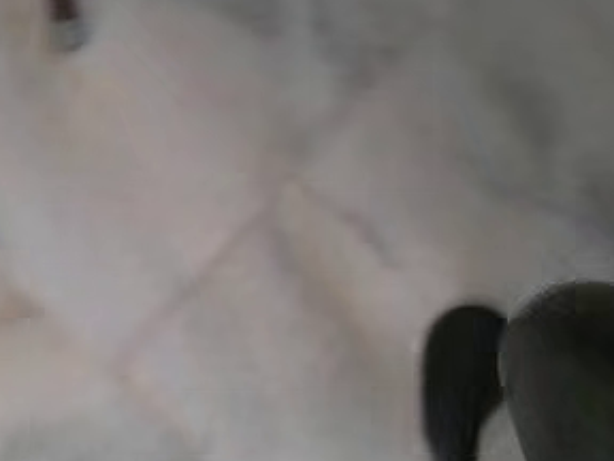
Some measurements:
The pale marble floor tiles at <126, 263> have a depth from the camera of 605 mm.
The point at <41, 432> is at a depth of 588 mm.
The photo places the point at <325, 65> at a depth of 634 mm.
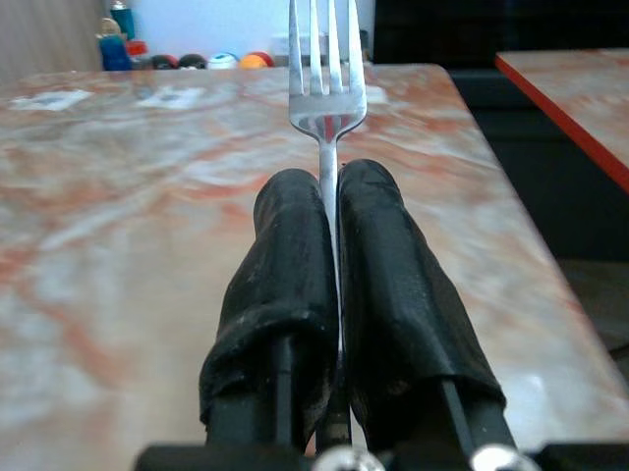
The fork at <327, 104> has a depth from the camera of 118 mm.
The point at <177, 111> is at a depth of 606 mm.
The photo places the point at <98, 124> at a depth of 570 mm.
